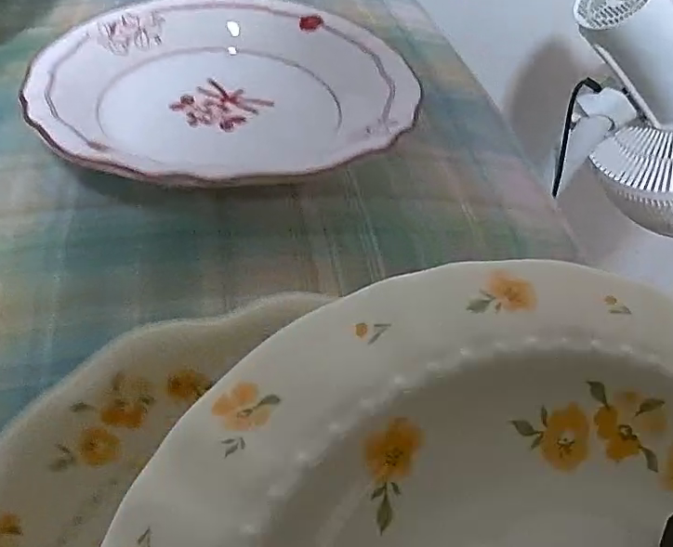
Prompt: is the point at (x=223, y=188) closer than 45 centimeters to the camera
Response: yes

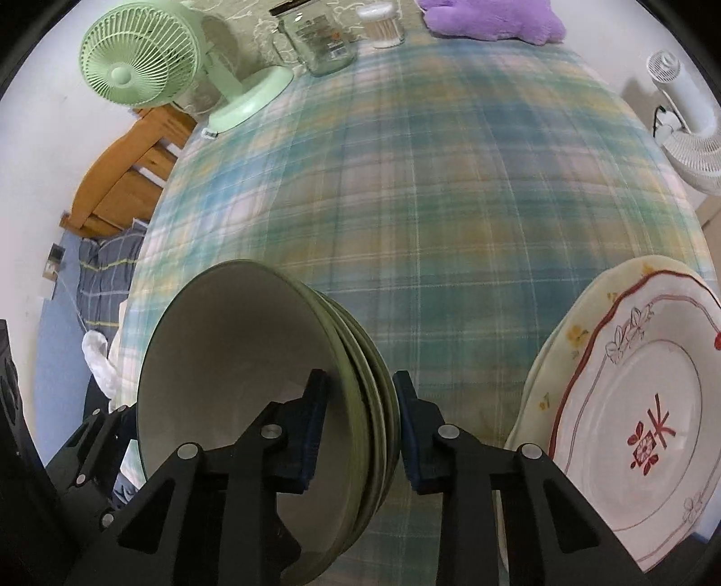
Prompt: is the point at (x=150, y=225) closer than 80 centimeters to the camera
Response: yes

